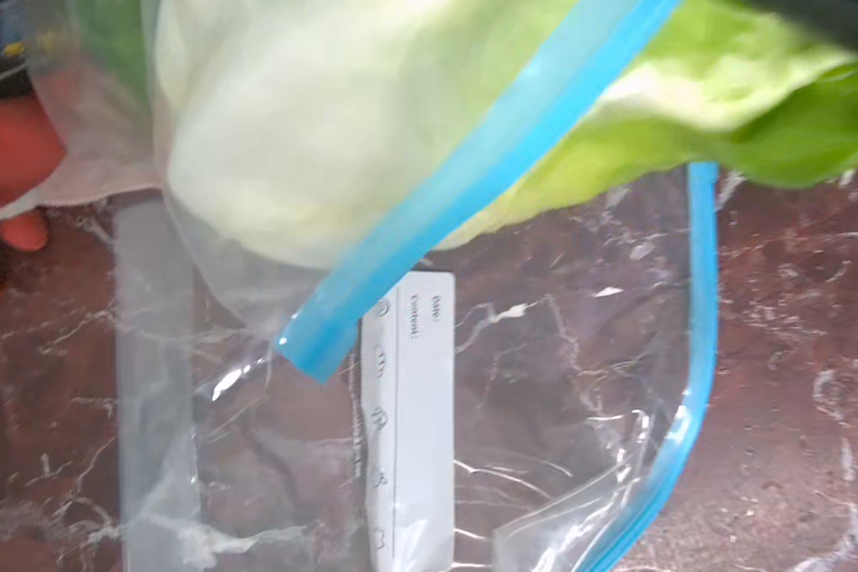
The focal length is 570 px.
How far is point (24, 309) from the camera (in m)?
0.307
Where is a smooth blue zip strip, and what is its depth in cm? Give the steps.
Position in the image: (580, 61)
Edges: (540, 49), (595, 100)
Size in pixels = sqrt((595 - 540)^2 + (100 - 49)^2) = 75 px
Physical size: about 1.2 cm
Depth = focal length * physical size / size in pixels = 570 * 1.2 / 75 = 9.1 cm
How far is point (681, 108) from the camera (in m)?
0.104
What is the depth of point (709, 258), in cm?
30.5
